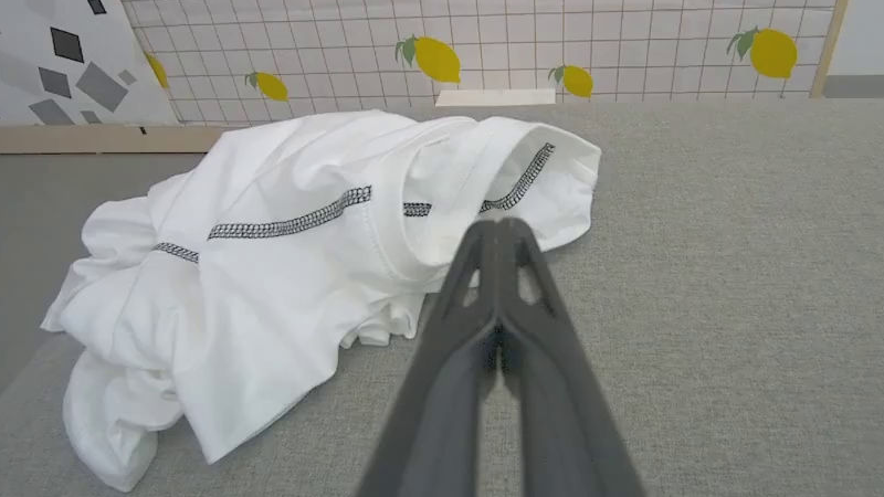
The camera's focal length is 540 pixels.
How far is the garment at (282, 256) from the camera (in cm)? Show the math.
True size ≈ 25.0 cm
Edges: (68, 389), (507, 118)
Apparent size = √((507 − 68)² + (389 − 118)²) = 516 px
Depth = focal length × true size ÷ apparent size = 540 × 25.0 ÷ 516 = 26.2 cm
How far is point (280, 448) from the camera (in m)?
0.236
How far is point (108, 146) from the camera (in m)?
1.181
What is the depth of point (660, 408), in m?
0.233
